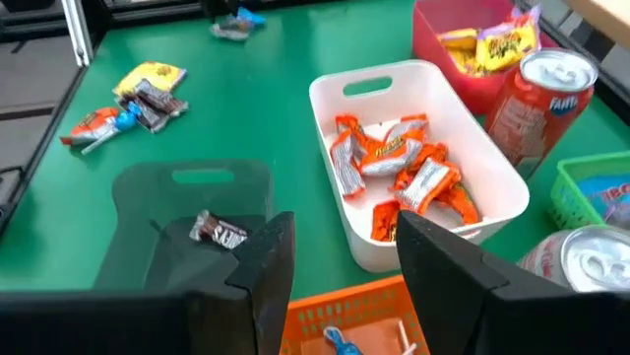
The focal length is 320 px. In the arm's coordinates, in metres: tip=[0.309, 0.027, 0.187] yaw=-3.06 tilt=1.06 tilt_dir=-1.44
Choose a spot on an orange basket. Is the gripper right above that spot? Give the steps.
Orange basket: at (364, 309)
Spot straight below the gripper: (346, 351)
Gap right in the image: about 0.015 m
Gap up in the image: about 0.022 m
Image right, in the arm's axes = (cos(yaw), sin(yaw)) = (cos(-3.06), sin(-3.06)) = (-0.997, -0.082)
Image up, in the arm's axes = (-sin(yaw), cos(yaw)) = (0.082, -0.997)
Move = gap right * image right + gap up * image up = 0.015 * (-0.997, -0.082) + 0.022 * (0.082, -0.997) = (-0.013, -0.023) m
Target = tip + move = (0.309, 0.027) + (-0.013, -0.023) = (0.296, 0.004) m
Length of the move = sqrt((-0.013)^2 + (-0.023)^2) = 0.026 m
Lined up (within 0.02 m)? 0.026 >= 0.02, so no
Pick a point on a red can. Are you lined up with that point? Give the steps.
Red can: at (545, 94)
Spot straight below the gripper: (346, 351)
Gap right in the image: about 0.165 m
Gap up in the image: about 0.152 m
Image right, in the arm's axes = (cos(yaw), sin(yaw)) = (cos(-3.06), sin(-3.06)) = (-0.997, -0.082)
Image up, in the arm's axes = (-sin(yaw), cos(yaw)) = (0.082, -0.997)
Move = gap right * image right + gap up * image up = 0.165 * (-0.997, -0.082) + 0.152 * (0.082, -0.997) = (-0.152, -0.165) m
Target = tip + move = (0.309, 0.027) + (-0.152, -0.165) = (0.157, -0.138) m
Length of the move = sqrt((-0.152)^2 + (-0.165)^2) = 0.224 m
Lined up (within 0.02 m)? 0.224 >= 0.02, so no
